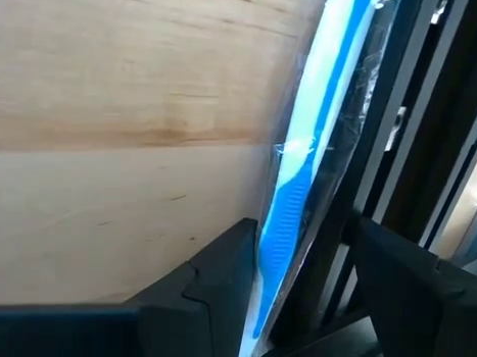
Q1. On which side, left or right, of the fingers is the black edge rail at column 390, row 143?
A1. Relative to my fingers, the black edge rail at column 390, row 143 is on my right.

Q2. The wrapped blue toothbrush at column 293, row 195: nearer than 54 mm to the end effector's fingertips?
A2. Yes.

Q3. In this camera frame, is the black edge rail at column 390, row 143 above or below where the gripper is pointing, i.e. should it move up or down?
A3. For the jaws to point directly at the black edge rail at column 390, row 143, the camera frame direction is up.

